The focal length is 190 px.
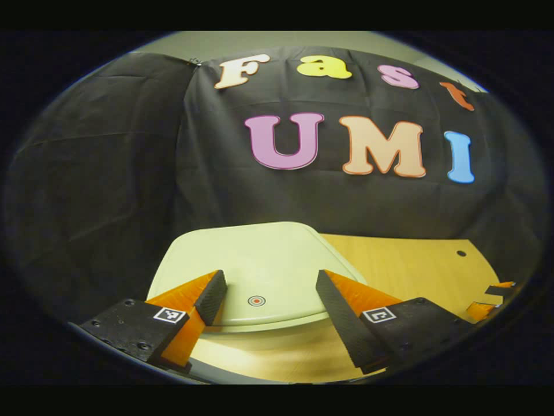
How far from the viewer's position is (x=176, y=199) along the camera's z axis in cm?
85.7

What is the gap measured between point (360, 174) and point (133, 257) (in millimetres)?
1020

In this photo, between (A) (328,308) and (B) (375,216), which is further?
(B) (375,216)

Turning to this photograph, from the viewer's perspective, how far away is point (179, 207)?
88.1 cm

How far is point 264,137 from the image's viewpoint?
0.711 m

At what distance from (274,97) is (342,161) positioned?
1.336 feet

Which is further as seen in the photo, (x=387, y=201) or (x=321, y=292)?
(x=387, y=201)

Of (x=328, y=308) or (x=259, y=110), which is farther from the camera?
(x=259, y=110)

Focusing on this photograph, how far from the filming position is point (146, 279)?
24.79 inches

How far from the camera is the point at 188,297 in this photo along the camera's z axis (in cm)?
9.8

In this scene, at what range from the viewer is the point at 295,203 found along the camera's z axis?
812 millimetres

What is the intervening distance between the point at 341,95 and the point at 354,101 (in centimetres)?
5.7

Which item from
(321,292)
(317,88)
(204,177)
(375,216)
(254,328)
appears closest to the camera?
(254,328)

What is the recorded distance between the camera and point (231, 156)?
80.9 centimetres

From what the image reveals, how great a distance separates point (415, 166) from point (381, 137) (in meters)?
0.191

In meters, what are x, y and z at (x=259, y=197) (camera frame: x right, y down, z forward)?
(-0.081, -0.058, 0.863)

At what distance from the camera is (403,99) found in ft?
1.575

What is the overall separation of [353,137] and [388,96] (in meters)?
0.287

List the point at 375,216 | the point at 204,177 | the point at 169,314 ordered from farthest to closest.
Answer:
the point at 204,177, the point at 375,216, the point at 169,314

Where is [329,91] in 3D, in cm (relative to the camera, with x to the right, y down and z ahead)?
(20.9, -52.7, 56.2)

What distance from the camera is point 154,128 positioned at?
604mm

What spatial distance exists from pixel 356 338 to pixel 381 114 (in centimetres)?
77.2

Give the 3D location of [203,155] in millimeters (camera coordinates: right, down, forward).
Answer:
(-369, -302, 838)
